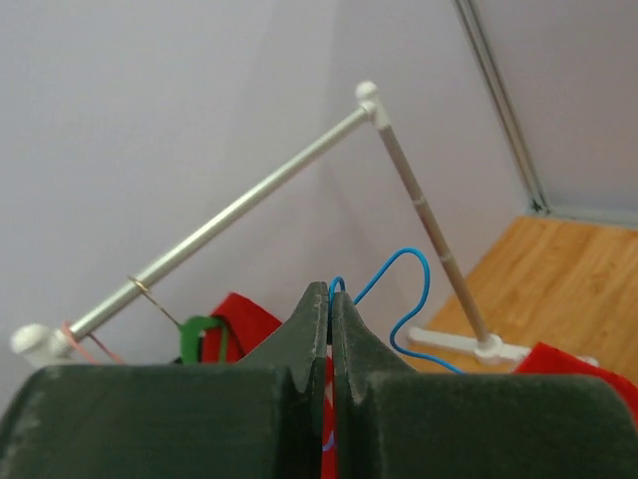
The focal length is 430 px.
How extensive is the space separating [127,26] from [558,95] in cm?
80.1

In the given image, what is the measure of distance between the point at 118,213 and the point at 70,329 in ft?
0.860

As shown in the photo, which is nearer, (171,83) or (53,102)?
(53,102)

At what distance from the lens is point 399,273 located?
0.910 meters

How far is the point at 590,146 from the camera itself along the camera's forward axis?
88.6 cm

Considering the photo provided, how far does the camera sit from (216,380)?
34mm

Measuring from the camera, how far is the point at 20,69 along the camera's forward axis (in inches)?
21.46

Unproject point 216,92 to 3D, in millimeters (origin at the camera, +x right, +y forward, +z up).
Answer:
(-158, 671, 227)

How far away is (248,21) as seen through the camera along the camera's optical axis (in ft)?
2.224

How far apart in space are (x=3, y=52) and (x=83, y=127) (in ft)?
0.379

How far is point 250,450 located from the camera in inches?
1.26

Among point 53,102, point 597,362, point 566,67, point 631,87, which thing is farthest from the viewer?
point 566,67

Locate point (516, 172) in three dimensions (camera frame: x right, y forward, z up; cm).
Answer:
(49.3, 105.3, 16.7)

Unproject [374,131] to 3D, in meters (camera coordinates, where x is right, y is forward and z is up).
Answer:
(0.107, 0.824, 0.207)

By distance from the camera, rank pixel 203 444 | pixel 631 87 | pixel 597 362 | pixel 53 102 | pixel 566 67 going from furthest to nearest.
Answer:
pixel 566 67, pixel 631 87, pixel 597 362, pixel 53 102, pixel 203 444

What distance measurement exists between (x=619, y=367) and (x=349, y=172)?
0.558m

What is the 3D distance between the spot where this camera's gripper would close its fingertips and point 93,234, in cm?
56.6

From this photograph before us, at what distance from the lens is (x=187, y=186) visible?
670 millimetres

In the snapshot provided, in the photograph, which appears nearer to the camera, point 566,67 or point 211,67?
point 211,67

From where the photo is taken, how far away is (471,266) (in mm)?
1021

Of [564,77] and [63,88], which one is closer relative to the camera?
[63,88]

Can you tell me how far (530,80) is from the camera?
0.885 m

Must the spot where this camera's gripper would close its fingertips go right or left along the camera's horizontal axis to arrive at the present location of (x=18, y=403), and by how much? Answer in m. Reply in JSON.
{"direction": "left", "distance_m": 0.027}

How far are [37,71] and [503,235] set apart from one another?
38.53 inches

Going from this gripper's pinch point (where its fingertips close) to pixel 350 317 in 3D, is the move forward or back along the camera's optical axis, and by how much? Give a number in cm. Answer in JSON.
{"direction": "back", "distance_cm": 3.6}

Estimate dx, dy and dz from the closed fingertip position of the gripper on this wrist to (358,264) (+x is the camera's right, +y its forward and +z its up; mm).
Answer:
(74, 703, -30)

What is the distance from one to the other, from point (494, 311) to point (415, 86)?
49.3cm
